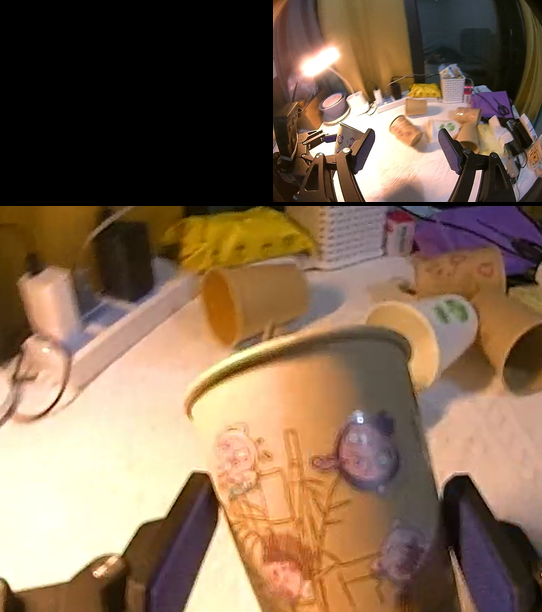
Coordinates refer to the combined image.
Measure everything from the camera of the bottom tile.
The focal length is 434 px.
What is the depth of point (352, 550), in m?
0.088
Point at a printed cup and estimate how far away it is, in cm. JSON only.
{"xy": [323, 504], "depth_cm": 8.9}
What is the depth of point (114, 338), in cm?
33.6
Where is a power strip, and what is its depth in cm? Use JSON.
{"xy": [119, 335], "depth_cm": 34.0}
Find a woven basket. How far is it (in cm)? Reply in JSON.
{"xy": [339, 211], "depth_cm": 44.2}
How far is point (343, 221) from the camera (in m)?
0.452
